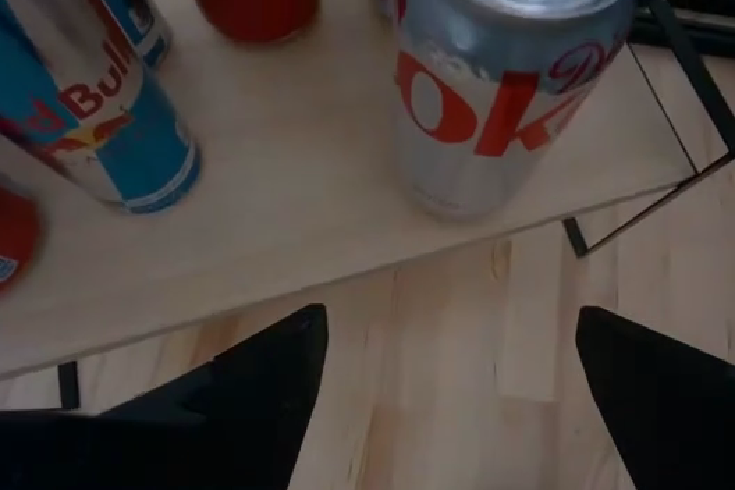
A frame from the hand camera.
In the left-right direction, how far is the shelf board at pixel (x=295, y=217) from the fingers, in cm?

left: 6.8 cm

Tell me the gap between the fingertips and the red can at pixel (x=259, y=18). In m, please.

0.188 m

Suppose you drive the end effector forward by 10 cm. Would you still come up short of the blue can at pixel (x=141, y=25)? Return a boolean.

true

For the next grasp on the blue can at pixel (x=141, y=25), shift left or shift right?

left

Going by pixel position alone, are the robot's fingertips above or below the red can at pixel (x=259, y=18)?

below

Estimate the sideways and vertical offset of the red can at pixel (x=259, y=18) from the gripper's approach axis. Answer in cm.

left: 8.5 cm / up: 8.7 cm

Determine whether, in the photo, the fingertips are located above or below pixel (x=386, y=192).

below

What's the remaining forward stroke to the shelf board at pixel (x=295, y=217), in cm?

11.3 cm

